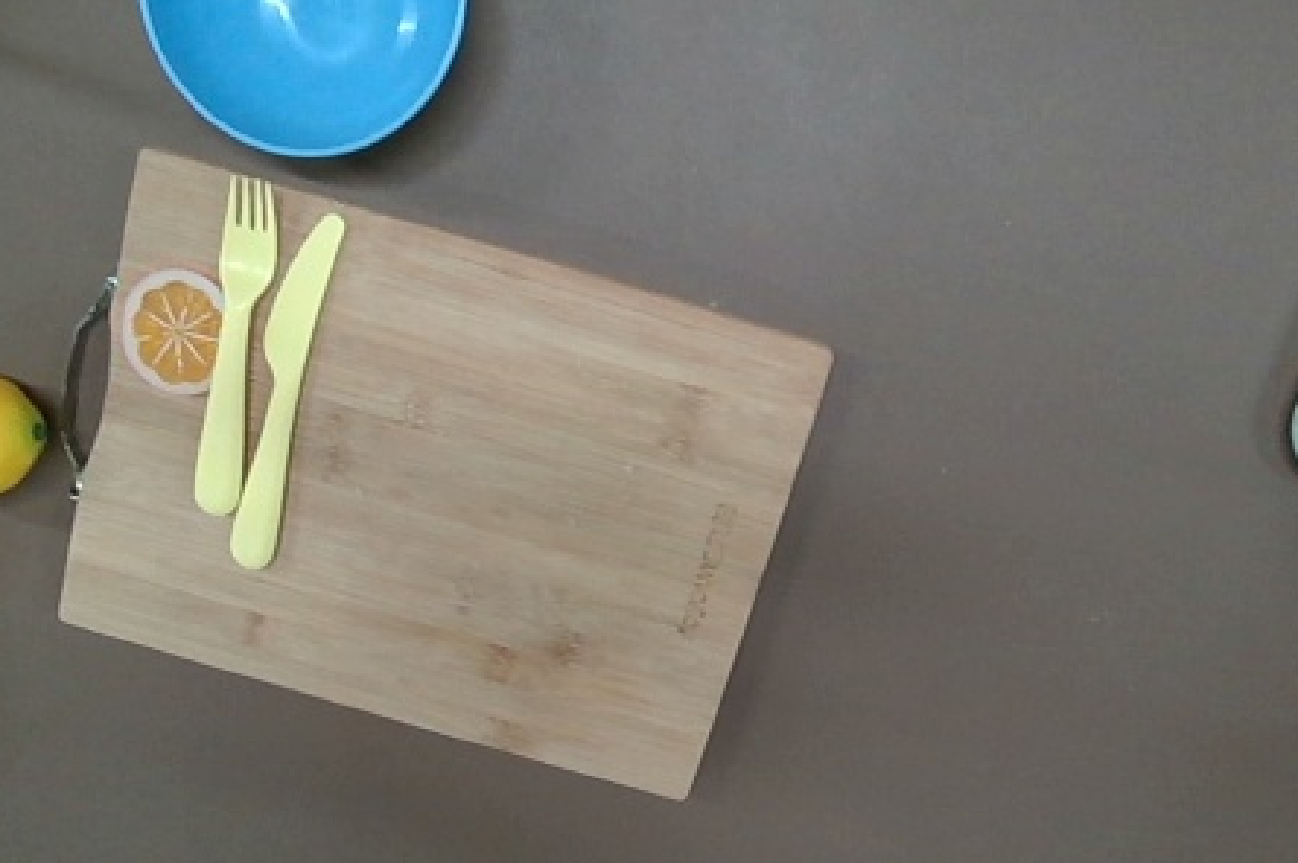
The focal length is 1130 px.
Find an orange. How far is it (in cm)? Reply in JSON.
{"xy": [170, 316], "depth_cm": 52.8}
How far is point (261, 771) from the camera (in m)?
0.592
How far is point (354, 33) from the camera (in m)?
0.499
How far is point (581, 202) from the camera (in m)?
0.522
